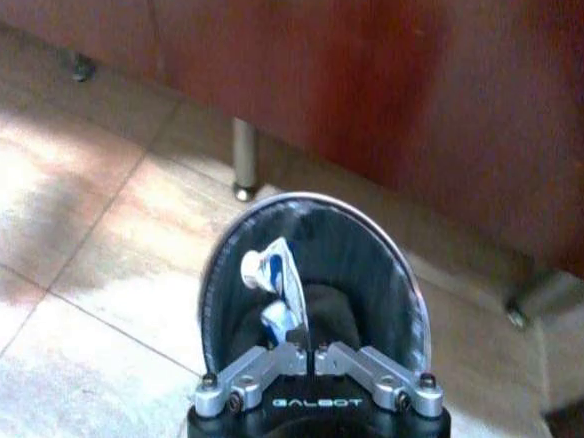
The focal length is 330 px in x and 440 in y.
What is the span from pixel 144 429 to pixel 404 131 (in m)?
0.50

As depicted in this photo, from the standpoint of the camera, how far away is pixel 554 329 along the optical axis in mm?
626

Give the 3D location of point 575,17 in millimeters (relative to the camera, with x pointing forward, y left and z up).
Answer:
(324, -277, 148)

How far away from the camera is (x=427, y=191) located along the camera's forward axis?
0.50 meters

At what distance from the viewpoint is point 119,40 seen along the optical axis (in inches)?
20.57

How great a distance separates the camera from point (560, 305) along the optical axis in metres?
0.61

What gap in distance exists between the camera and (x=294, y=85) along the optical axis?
1.537 ft

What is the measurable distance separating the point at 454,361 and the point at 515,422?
0.12 meters

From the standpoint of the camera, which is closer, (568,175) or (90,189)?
(568,175)

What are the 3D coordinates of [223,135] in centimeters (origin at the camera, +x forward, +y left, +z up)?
(77.6, 16.2, 14.7)

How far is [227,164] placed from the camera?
73.8cm

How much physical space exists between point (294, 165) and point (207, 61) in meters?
0.31

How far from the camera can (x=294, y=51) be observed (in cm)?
43.9

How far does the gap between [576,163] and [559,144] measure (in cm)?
3.1

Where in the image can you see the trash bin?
(387,276)

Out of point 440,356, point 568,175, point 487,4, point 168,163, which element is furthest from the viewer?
point 168,163

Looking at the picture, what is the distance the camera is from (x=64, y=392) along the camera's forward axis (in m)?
0.49
